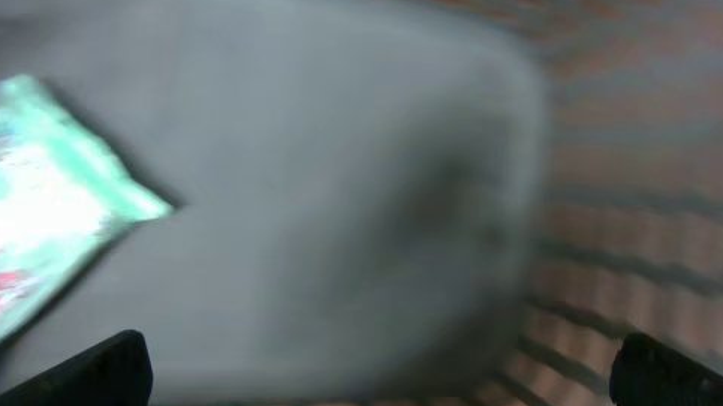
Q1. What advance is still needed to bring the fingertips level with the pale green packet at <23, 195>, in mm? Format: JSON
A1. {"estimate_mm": 110}

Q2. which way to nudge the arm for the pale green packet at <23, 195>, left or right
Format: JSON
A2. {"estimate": "left"}

